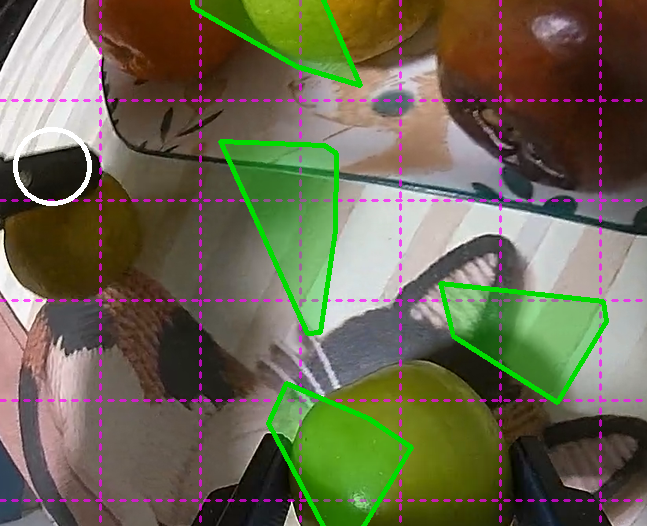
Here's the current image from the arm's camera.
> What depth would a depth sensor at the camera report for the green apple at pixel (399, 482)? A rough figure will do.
~8 centimeters
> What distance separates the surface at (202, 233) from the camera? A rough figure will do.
~18 centimeters
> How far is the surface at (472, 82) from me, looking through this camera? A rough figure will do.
~9 centimeters
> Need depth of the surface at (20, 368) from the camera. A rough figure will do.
~23 centimeters
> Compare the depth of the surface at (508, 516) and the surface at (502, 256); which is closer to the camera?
the surface at (508, 516)
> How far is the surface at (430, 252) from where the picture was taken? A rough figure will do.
~14 centimeters
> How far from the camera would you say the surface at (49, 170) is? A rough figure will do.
~14 centimeters
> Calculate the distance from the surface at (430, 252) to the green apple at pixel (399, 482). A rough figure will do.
~7 centimeters
